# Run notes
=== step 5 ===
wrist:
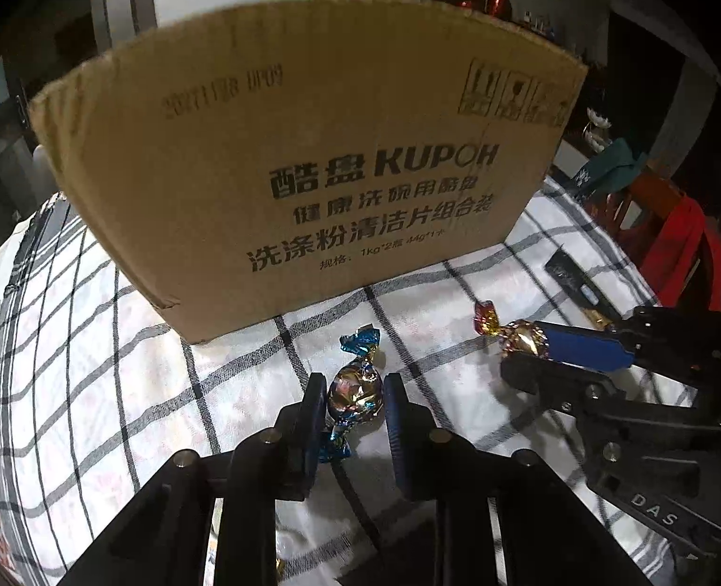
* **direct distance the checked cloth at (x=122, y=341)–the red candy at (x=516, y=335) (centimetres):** 23
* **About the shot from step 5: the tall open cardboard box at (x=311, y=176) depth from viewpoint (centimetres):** 9
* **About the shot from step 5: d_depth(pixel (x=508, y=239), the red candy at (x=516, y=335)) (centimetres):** 9
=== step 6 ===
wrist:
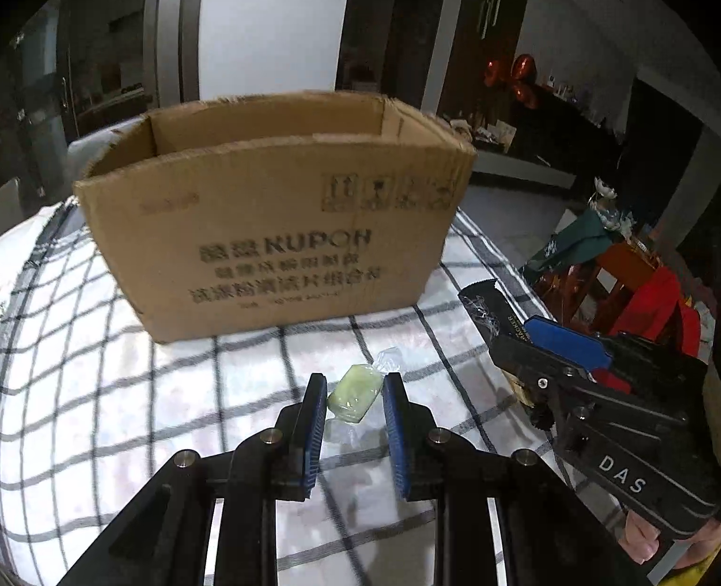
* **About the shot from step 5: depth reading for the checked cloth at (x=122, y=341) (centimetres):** 14
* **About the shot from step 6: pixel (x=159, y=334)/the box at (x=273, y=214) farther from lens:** pixel (x=159, y=334)
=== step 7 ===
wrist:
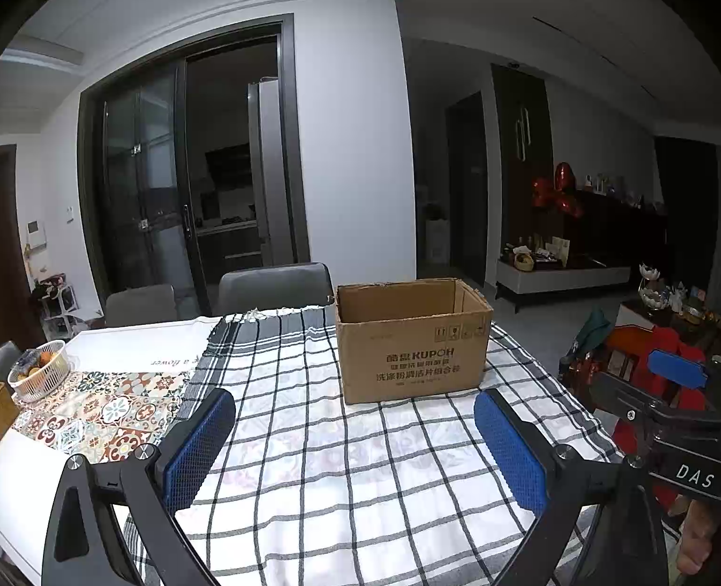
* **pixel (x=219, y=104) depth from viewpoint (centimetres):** 284
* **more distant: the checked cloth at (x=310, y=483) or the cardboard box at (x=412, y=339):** cardboard box
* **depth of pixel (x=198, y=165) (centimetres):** 310
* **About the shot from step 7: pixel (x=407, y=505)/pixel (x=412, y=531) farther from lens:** pixel (x=407, y=505)
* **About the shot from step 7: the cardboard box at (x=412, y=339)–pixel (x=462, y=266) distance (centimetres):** 328
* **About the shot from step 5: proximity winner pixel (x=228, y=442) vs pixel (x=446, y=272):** pixel (x=228, y=442)
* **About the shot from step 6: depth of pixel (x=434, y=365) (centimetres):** 22
